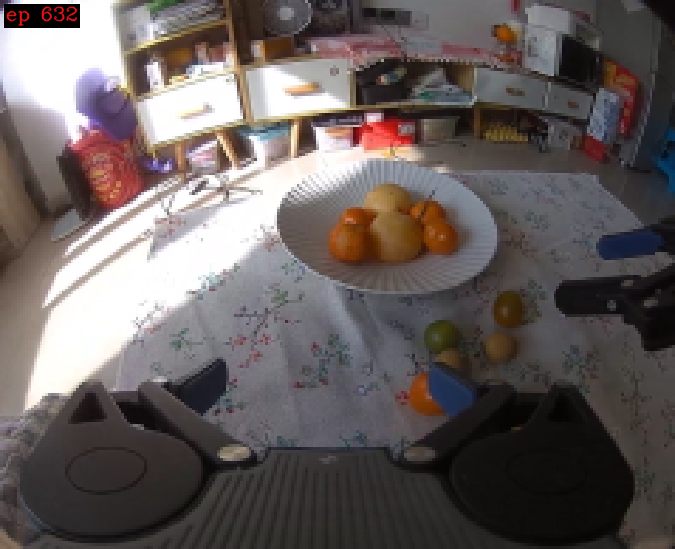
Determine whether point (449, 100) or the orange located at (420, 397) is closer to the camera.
orange located at (420, 397)
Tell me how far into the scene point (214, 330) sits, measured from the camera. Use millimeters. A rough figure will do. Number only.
240
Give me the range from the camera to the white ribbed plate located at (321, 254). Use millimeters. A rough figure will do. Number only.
258
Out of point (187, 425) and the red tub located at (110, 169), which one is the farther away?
red tub located at (110, 169)
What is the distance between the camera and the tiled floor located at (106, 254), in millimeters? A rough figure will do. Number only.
837
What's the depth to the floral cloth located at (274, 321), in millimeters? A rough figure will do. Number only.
241
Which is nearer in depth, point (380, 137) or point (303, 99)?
point (303, 99)
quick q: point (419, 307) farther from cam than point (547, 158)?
No.
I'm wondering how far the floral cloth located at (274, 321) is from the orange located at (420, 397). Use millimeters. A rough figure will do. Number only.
123
